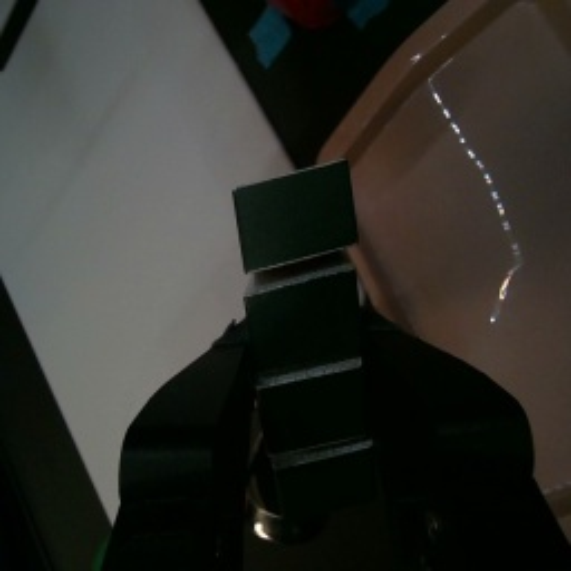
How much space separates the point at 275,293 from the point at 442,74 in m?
0.164

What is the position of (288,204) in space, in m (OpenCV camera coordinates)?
(0.000, -0.018, 0.102)

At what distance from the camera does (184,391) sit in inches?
3.43

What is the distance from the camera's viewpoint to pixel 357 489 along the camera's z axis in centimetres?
10.9

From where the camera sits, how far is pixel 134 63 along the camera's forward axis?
0.900 feet

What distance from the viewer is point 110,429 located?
0.305 m

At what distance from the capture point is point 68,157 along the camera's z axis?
0.303m

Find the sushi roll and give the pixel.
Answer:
(302, 257)

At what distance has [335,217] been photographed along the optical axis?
0.103 metres

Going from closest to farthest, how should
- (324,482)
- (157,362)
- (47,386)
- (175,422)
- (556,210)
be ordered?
1. (175,422)
2. (324,482)
3. (556,210)
4. (157,362)
5. (47,386)

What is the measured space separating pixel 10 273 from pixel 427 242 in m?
0.374

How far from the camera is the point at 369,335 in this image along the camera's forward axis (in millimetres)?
113

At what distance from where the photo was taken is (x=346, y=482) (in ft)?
0.358

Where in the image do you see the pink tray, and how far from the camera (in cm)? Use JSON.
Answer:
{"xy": [458, 248], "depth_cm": 20.4}

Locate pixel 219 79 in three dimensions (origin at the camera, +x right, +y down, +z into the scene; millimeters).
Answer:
(-49, -112, 250)

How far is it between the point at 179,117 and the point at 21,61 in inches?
7.03

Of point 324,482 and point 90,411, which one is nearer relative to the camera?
point 324,482

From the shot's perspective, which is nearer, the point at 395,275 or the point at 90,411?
the point at 395,275

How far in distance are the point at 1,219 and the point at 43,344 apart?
0.101 metres
